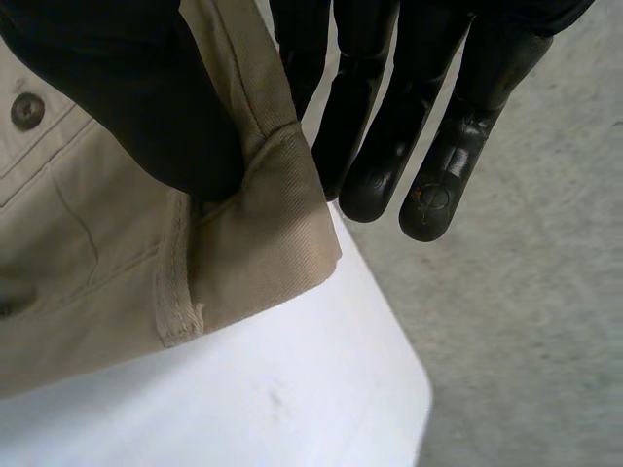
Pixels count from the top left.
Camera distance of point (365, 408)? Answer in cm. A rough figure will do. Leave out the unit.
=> 53
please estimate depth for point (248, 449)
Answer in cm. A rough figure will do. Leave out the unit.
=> 36
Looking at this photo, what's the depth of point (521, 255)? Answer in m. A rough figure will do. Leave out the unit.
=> 0.63
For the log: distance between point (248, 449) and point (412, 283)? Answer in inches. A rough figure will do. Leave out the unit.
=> 18
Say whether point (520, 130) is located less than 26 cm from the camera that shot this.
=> No.
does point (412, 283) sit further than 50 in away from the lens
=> No.
